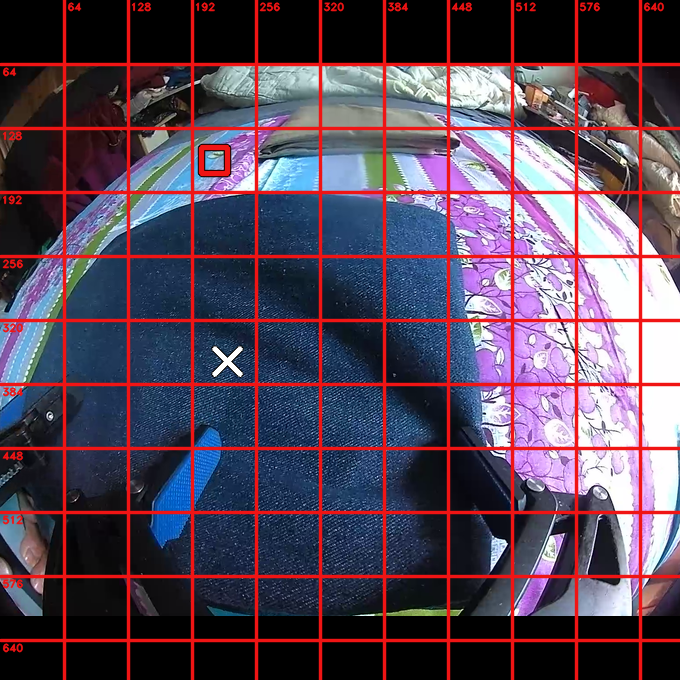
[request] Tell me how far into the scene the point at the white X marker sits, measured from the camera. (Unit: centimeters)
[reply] Somewhere near 12.4 cm.
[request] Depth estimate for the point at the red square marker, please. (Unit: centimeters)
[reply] The depth is 36.9 cm.
